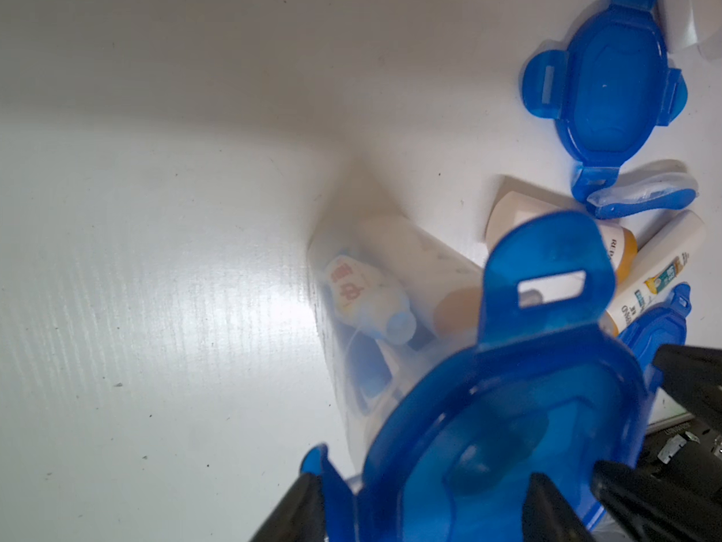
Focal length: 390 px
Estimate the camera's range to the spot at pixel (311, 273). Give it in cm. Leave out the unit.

20.4

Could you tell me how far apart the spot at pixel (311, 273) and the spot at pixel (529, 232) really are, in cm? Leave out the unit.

13.8

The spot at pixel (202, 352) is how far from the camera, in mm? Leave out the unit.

211

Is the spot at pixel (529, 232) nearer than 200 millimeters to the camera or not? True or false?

True

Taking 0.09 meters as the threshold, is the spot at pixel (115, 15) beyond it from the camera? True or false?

True

